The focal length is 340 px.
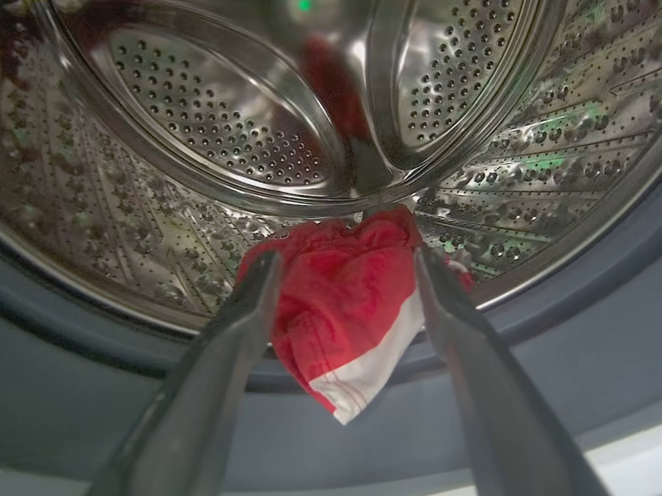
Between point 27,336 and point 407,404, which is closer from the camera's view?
point 27,336

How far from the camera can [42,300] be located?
14.9 centimetres

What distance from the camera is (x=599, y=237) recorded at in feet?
0.623

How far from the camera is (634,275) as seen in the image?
0.161m

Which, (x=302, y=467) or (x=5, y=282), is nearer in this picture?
(x=5, y=282)

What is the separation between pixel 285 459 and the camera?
0.567 ft

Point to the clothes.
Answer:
(337, 309)

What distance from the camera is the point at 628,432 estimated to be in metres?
0.138

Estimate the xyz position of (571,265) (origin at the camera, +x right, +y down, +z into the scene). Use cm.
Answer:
(14.8, 1.1, 19.9)

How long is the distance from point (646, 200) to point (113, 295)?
289 millimetres

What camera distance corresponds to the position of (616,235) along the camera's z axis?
0.180 m

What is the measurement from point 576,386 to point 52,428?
227 mm

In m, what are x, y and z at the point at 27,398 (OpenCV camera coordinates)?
(-0.108, 0.054, 0.125)

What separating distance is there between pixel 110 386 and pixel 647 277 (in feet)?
0.846

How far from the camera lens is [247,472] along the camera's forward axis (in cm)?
16.8

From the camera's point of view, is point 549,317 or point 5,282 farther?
point 549,317

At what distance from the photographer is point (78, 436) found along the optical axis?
0.135 metres

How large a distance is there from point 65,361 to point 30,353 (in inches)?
0.55
